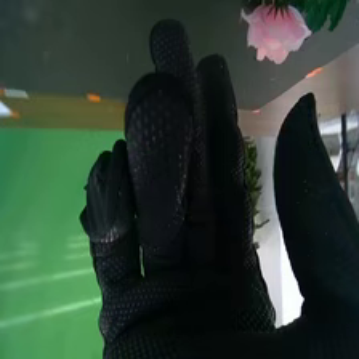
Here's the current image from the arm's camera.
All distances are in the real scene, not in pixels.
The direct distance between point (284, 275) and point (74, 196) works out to 106.8 inches.
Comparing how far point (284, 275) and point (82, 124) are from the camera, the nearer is point (82, 124).
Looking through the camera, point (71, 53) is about 7.5 inches away.
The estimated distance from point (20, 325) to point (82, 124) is 44.1 inches.
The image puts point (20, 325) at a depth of 40.3 inches.
